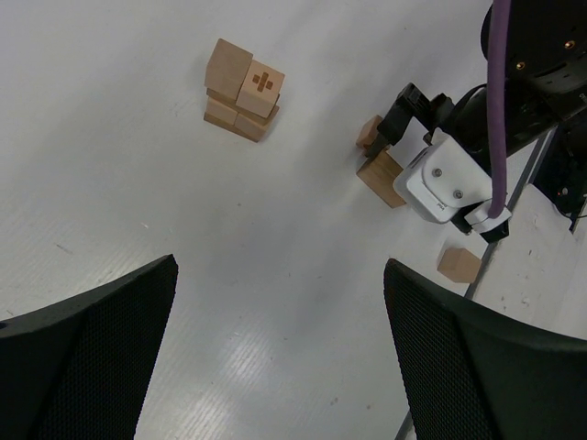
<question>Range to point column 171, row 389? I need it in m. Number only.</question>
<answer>0.323</answer>
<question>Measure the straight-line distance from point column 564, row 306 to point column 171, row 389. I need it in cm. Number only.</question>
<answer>51.5</answer>
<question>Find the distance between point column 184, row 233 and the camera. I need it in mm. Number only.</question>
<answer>345</answer>
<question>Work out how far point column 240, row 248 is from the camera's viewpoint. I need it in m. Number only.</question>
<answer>0.359</answer>
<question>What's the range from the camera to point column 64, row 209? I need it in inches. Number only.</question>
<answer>12.5</answer>
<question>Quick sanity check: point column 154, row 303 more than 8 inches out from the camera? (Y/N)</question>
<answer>N</answer>
